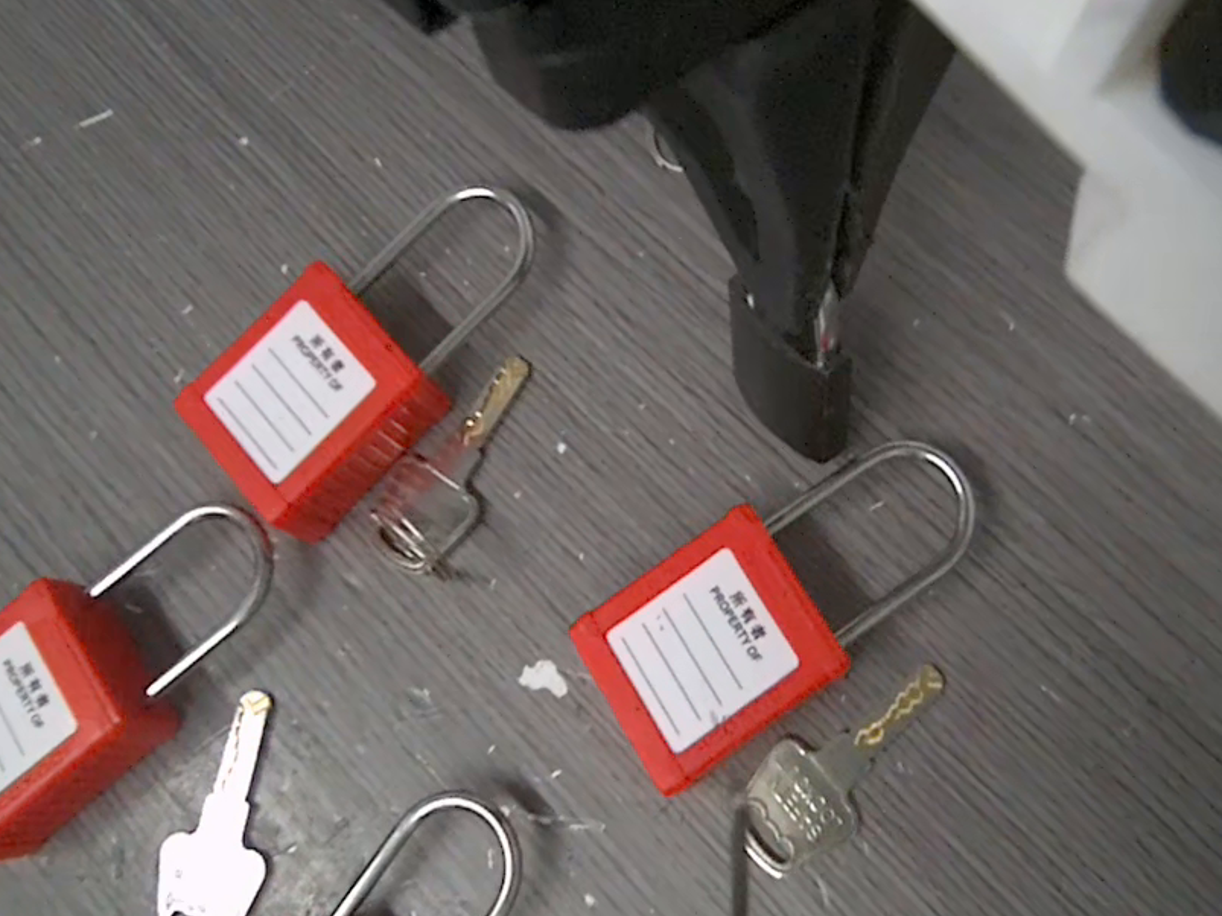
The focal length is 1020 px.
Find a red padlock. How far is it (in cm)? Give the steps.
Location: (711, 650)
Endpoints: (728, 515), (842, 674)
Apparent size = sqrt((842 - 728)^2 + (674 - 515)^2) = 196 px
Physical size ≈ 3.8 cm
Distance = focal length * physical size / apparent size = 1020 * 3.8 / 196 = 19.8 cm
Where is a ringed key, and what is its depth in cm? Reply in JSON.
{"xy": [802, 808], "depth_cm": 21.5}
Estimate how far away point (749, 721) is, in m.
0.201
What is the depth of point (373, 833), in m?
0.226
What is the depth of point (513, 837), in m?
0.212
